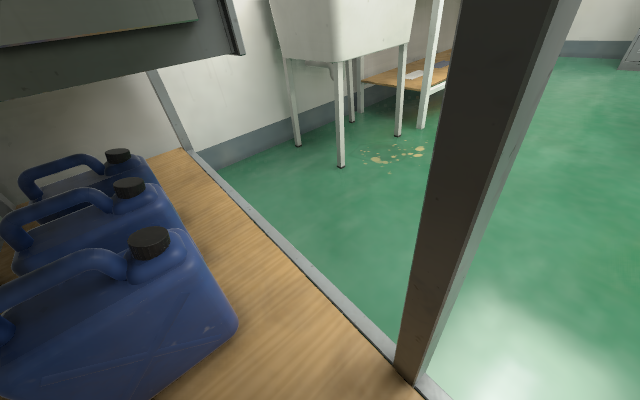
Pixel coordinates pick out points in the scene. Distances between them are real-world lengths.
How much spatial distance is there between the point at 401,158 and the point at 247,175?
87.6 centimetres

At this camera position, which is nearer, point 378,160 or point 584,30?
point 378,160

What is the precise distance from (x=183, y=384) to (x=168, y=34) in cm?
55.3

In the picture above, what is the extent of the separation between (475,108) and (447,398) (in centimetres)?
44.0

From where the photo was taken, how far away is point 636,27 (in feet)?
7.38

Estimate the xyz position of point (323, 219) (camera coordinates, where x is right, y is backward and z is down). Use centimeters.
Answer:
(1.5, -107.3, 8.4)

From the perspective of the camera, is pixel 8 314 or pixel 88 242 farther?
pixel 88 242

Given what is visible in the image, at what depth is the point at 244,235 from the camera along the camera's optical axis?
68.7cm

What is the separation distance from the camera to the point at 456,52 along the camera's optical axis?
0.441 feet

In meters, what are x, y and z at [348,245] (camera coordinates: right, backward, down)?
(0.108, -0.945, 0.172)

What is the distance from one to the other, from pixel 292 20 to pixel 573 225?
1.39 meters

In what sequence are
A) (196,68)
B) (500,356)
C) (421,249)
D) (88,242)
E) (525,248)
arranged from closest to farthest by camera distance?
(421,249) < (88,242) < (500,356) < (525,248) < (196,68)

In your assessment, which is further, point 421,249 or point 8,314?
point 8,314

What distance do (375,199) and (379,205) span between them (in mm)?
45

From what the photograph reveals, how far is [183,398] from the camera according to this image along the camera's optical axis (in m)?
0.41

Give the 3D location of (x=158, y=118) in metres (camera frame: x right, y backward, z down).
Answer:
(-0.787, -1.221, -0.397)

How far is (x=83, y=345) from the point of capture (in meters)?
0.29

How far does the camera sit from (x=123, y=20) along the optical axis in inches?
12.64

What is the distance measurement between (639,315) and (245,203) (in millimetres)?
1131

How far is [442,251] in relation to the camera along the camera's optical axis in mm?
209

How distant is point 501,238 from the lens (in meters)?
0.89

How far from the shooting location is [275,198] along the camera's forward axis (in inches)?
48.42

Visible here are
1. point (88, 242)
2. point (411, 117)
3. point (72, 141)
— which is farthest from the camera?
point (411, 117)
